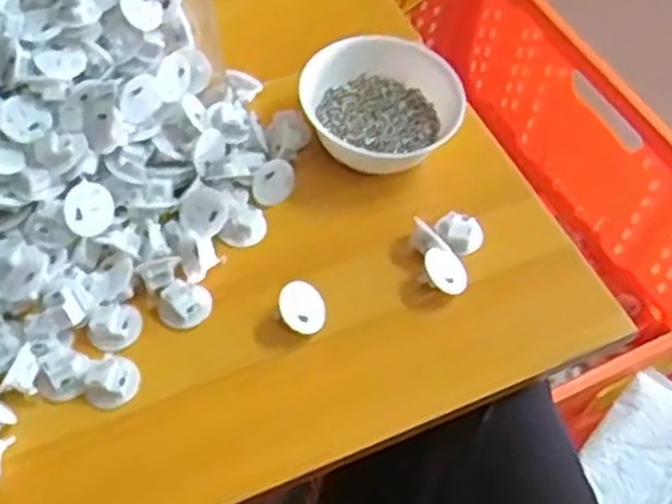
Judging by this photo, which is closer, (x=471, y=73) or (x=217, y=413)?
(x=217, y=413)

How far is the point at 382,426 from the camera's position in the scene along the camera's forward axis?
538 mm

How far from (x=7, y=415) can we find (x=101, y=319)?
7.6 centimetres

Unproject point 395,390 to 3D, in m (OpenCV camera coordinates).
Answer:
(0.037, 0.087, 0.549)

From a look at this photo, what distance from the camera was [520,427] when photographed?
22.06 inches

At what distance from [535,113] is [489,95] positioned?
10.0 cm

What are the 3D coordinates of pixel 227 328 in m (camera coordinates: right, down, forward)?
(-0.068, 0.048, 0.546)

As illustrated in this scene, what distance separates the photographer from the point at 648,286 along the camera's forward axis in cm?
106.4

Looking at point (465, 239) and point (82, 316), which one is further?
point (465, 239)

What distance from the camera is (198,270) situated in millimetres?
555

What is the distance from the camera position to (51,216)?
54.2cm

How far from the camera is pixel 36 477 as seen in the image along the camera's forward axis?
1.615 ft

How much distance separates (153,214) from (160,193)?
0.047 feet

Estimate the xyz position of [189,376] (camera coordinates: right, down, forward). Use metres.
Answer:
(-0.090, 0.076, 0.532)

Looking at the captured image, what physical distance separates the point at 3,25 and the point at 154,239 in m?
0.167

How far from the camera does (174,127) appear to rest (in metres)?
0.598

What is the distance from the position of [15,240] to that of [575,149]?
773 millimetres

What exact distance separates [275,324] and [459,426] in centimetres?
13.0

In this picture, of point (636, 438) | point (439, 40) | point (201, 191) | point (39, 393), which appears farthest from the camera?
point (439, 40)

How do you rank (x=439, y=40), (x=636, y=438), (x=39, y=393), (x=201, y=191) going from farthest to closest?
1. (x=439, y=40)
2. (x=636, y=438)
3. (x=201, y=191)
4. (x=39, y=393)

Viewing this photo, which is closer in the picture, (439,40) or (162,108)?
(162,108)

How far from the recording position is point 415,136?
0.627 metres

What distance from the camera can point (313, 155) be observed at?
62.2cm
